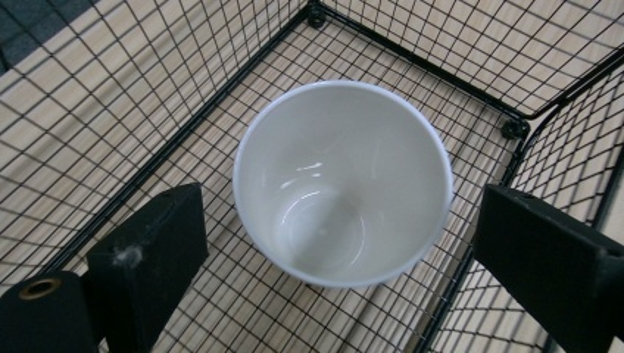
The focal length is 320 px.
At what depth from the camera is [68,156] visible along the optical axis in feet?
0.723

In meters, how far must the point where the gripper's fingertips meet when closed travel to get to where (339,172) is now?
0.065

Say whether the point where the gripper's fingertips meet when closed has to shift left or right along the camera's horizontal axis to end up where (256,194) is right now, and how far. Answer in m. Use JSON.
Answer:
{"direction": "left", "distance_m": 0.032}

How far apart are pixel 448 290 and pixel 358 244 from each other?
0.061 m

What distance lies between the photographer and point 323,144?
6.01 inches

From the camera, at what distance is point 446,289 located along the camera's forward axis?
0.637 ft

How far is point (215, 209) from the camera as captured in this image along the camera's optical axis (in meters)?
0.207

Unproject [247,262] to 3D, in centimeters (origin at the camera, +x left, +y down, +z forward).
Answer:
(3.9, 5.2, 19.5)

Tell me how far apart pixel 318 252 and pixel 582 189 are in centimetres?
19.7

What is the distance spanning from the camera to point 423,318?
0.189 m

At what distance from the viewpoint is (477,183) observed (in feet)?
0.734

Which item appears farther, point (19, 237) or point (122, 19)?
point (122, 19)

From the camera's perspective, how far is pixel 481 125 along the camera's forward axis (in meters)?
0.240

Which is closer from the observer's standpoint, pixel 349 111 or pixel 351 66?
pixel 349 111

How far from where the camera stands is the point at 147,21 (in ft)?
0.871

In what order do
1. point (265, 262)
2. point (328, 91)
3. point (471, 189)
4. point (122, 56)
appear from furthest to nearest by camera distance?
point (122, 56) > point (471, 189) > point (265, 262) > point (328, 91)

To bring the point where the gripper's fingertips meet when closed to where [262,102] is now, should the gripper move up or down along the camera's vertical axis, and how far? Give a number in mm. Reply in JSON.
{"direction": "up", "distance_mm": 64}

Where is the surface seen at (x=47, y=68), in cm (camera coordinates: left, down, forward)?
(20.4, -8.4, 24.5)

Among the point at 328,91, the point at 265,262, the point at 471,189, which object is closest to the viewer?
the point at 328,91

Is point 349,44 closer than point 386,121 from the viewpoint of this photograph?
No

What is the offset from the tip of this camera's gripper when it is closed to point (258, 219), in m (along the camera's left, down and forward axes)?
(0.030, 0.009, 0.006)

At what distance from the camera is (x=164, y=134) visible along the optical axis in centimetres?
22.7

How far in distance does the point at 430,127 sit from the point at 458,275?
127 millimetres

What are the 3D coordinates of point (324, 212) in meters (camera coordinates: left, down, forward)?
(-0.008, 0.023, 0.205)

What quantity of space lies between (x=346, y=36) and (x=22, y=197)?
0.264 metres

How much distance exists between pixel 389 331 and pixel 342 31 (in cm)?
23.0

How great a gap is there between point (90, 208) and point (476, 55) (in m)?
0.314
